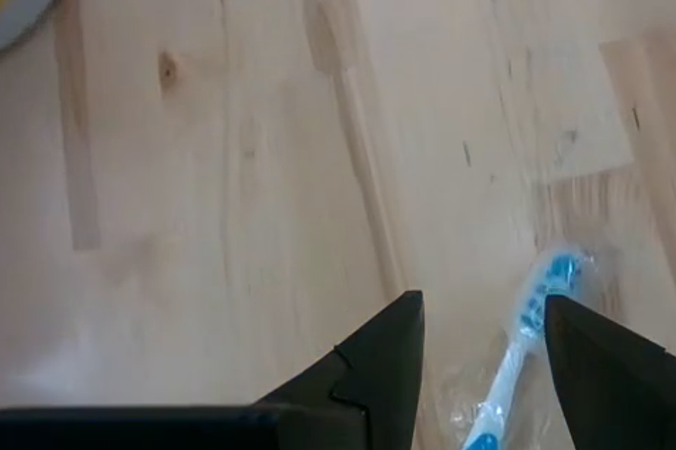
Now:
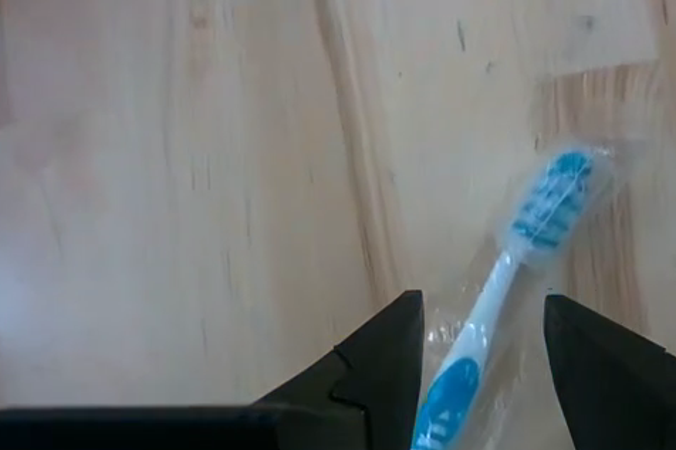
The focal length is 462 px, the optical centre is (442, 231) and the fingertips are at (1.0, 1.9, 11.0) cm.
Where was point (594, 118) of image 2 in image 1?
[583, 217]
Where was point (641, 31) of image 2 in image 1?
[617, 140]
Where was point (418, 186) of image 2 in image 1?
[438, 286]
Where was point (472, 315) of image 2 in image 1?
[490, 398]
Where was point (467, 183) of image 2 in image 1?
[479, 282]
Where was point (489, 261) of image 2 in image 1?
[501, 351]
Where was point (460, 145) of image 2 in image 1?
[472, 248]
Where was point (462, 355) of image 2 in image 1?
[483, 431]
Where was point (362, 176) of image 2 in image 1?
[391, 279]
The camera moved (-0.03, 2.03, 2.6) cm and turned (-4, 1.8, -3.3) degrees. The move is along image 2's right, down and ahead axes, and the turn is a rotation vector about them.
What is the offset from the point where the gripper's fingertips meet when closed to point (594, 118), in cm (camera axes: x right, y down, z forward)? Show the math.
Same point in image 1: (583, 217)
Lens distortion: small
Without the rotation = (583, 217) rotated by (4, -1.8, 3.3) degrees = (569, 193)
Disparity in y = 193 − 118 = 75 px
Pixels from centre = 193 − 231 = -38 px
Depth = (focal length × move down − pixels from centre × move ahead) / disparity = (462 × 2.03 − (-38) × 2.6) / 75 = (937.86 − (-98.8)) / 75 = 1036.66 / 75 = 13.8 cm
Right of the camera = (x − centre x) × depth / focal length = (594 − 442) × 13.8 / 462 = 4.5 cm
Down from the camera = (y − centre y) × depth / focal length = (118 − 231) × 13.8 / 462 = -3.4 cm
From the fingertips = (right, down, depth) − fingertips = (4.5, -3.4, 13.8) − (1.0, 1.9, 11.0) = (3.5, -5.3, 2.8) cm
Between the fingers? no
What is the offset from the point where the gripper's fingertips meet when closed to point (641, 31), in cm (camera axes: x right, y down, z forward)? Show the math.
Same point in image 1: (617, 140)
Lens distortion: small
Without the rotation = (617, 140) rotated by (4, -1.8, 3.3) degrees = (609, 117)
Disparity in y = 117 − 31 = 86 px
Pixels from centre = 117 − 231 = -114 px
Depth = (focal length × move down − pixels from centre × move ahead) / disparity = (462 × 2.03 − (-114) × 2.6) / 86 = (937.86 − (-296.4)) / 86 = 1234.26 / 86 = 14.4 cm
Right of the camera = (x − centre x) × depth / focal length = (641 − 442) × 14.4 / 462 = 6.2 cm
Down from the camera = (y − centre y) × depth / focal length = (31 − 231) × 14.4 / 462 = -6.2 cm
From the fingertips = (right, down, depth) − fingertips = (6.2, -6.2, 14.4) − (1.0, 1.9, 11.0) = (5.2, -8.1, 3.4) cm
Between the fingers? no
